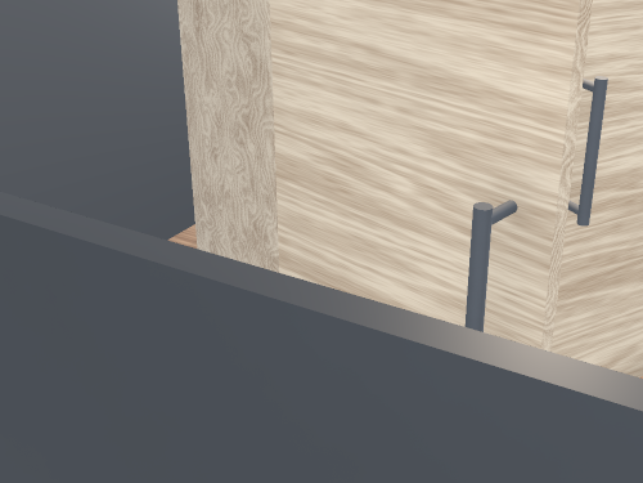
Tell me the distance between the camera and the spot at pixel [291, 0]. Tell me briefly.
About 22.8 inches from the camera.
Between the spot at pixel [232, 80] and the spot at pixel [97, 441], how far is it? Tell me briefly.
Just about 12.4 inches.
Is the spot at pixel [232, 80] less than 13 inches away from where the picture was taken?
Nope.
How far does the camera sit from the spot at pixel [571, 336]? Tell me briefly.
Around 34.3 inches.
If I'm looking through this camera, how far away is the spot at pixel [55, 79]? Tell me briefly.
Looks like 55.6 inches.
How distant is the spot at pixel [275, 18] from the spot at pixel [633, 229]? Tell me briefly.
approx 17.5 inches
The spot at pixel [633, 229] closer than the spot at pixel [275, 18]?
Nope.
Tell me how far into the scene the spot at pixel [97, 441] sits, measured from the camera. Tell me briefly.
19.6 inches.
